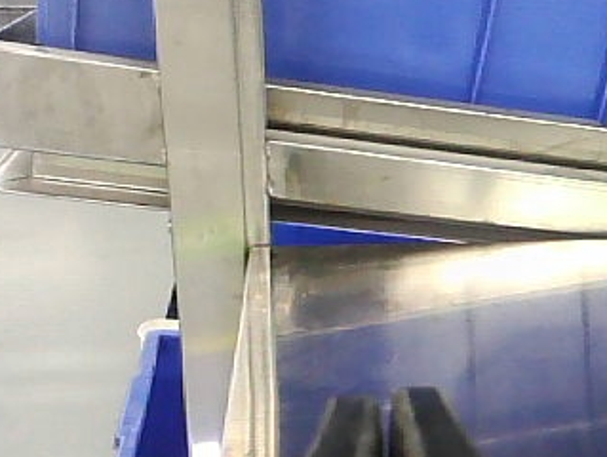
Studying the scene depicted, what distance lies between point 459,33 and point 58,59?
283 mm

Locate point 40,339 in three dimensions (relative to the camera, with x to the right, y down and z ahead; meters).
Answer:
(-0.569, 0.242, 2.102)

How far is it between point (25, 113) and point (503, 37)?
34.4cm

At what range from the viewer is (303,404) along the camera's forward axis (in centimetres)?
45.7

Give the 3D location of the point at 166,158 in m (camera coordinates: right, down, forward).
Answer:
(-0.089, -0.046, 0.622)

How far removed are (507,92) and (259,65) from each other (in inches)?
8.23

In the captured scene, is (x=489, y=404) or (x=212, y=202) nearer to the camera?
(x=489, y=404)

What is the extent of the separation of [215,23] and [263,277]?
0.529ft

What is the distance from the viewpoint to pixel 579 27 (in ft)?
2.246

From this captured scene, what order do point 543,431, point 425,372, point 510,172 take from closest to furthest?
point 543,431, point 425,372, point 510,172

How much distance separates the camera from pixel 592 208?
661 millimetres

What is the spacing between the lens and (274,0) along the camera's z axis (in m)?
0.672

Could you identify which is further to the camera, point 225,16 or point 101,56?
point 101,56

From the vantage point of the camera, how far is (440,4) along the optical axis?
67.6 cm

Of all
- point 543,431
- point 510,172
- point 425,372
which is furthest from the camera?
point 510,172

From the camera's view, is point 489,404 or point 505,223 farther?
point 505,223

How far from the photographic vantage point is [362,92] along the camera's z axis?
669 mm

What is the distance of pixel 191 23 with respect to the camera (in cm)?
59.1

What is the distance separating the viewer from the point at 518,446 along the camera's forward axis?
1.372ft

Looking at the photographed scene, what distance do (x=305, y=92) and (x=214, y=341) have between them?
186mm

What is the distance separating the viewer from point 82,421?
5.971 ft

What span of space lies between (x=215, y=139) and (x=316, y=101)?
0.281 feet

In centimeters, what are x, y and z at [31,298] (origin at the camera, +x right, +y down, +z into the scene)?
(-64.1, 16.4, 228.5)
